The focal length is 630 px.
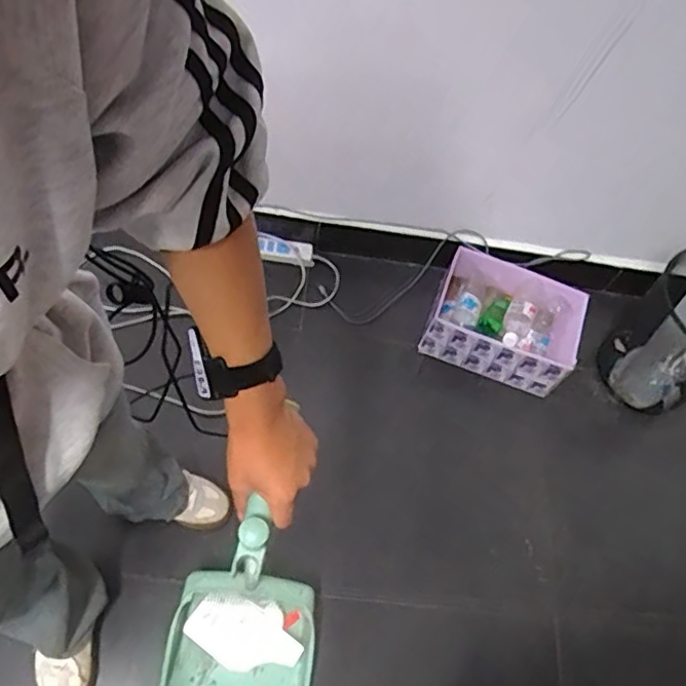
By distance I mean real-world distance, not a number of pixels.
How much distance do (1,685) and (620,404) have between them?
4.764 feet

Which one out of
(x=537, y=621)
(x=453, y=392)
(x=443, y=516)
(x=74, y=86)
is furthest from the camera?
(x=453, y=392)

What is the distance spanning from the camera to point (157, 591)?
48.24 inches

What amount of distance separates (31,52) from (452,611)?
126.6 cm

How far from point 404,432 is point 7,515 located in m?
1.080

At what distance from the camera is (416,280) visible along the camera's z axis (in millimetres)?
1665

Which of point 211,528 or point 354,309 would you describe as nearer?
point 211,528

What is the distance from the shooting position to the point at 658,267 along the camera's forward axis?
1.624 m

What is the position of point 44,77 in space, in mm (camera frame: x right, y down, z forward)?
(-114, -101, 239)

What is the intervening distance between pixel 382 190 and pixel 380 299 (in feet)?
1.003

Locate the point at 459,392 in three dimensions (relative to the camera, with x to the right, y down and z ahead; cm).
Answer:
(28.9, 12.3, 155.3)

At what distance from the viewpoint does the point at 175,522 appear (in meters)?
1.271

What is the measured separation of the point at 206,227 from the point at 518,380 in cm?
123.8

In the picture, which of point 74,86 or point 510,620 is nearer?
point 74,86

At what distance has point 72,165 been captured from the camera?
27.7 centimetres

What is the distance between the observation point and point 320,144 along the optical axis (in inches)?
55.63

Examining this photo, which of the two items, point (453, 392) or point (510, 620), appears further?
point (453, 392)

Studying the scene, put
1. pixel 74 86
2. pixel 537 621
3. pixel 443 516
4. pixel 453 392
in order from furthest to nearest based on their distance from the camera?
1. pixel 453 392
2. pixel 443 516
3. pixel 537 621
4. pixel 74 86

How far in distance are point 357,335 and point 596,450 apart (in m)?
0.635

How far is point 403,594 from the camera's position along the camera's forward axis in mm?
1277

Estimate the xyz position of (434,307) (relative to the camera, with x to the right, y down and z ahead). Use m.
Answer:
(0.222, -0.085, 1.514)

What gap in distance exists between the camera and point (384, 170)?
58.05 inches

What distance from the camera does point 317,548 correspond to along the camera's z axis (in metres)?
1.303
